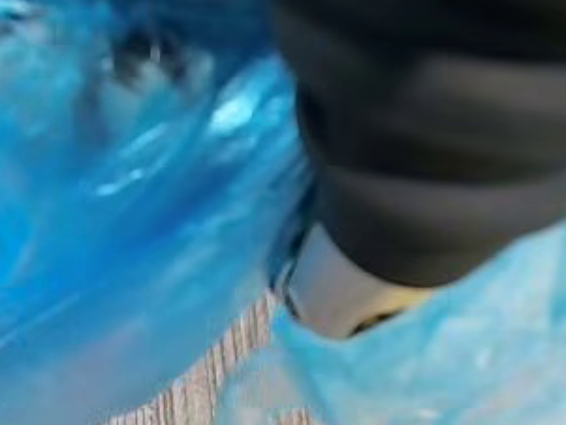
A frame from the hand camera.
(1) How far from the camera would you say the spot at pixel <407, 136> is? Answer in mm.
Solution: 62
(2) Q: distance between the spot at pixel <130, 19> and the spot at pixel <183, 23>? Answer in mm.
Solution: 7
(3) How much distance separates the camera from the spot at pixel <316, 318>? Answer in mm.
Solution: 109
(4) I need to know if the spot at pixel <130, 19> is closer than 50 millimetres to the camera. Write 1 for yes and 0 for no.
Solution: 0
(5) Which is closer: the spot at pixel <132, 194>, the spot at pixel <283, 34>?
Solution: spot at pixel <283, 34>
